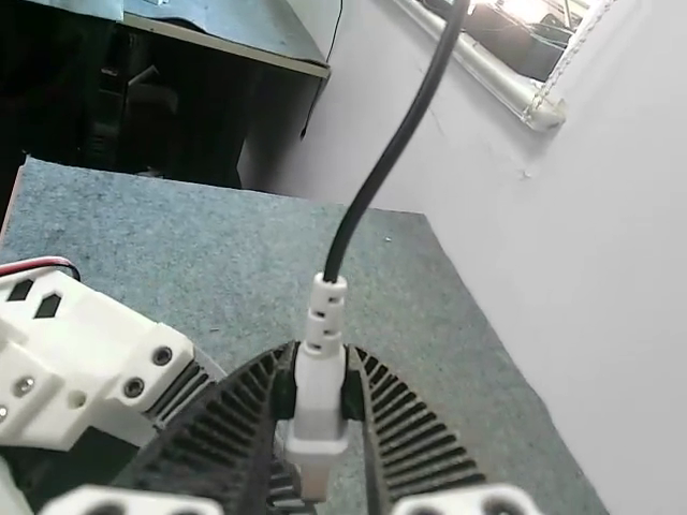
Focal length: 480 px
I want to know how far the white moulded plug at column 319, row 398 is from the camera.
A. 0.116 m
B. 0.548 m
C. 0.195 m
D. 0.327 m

A

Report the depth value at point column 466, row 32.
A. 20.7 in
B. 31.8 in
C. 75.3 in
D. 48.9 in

B

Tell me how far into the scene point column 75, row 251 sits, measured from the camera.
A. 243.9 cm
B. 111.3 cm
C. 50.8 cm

C

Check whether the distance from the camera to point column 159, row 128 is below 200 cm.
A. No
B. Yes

B

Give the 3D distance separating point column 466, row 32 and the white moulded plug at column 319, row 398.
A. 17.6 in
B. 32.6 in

B

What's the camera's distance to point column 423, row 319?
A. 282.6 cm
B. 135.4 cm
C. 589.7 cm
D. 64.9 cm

D

